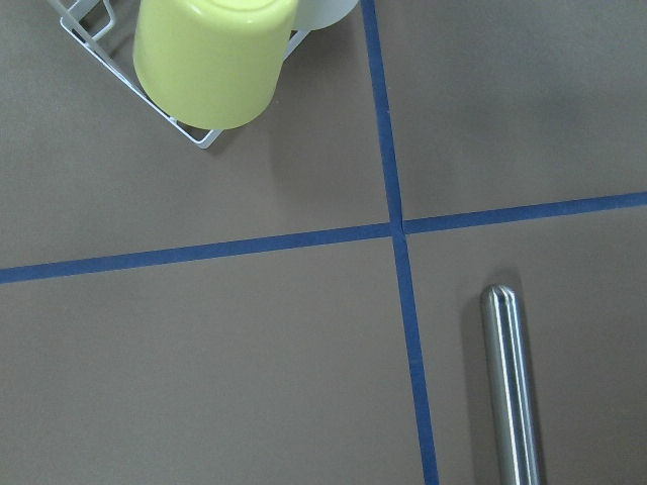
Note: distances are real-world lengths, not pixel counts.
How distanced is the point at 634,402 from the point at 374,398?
0.601ft

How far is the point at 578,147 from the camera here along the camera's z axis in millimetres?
339

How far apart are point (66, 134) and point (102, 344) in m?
0.148

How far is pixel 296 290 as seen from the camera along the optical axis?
0.326 metres

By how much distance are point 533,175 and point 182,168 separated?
24.9cm

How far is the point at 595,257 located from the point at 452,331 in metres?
0.116

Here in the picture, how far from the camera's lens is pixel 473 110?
0.338m

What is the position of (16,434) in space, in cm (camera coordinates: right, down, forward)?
(-20.7, 12.8, 31.5)

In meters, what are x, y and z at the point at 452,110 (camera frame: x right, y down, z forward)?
(0.092, -0.097, 0.338)

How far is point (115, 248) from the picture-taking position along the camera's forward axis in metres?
0.324

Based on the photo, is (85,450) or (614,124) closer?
(85,450)

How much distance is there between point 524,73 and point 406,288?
17.9cm

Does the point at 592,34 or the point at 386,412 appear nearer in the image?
the point at 386,412

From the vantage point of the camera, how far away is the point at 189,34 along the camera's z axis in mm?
187

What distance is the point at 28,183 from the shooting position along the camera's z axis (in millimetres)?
325

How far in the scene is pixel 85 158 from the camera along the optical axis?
1.075 ft

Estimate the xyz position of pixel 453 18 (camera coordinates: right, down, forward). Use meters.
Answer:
(0.094, -0.165, 0.342)

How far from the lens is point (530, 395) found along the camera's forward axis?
316 mm

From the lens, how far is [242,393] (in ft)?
1.053

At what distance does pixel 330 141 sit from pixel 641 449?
307 millimetres
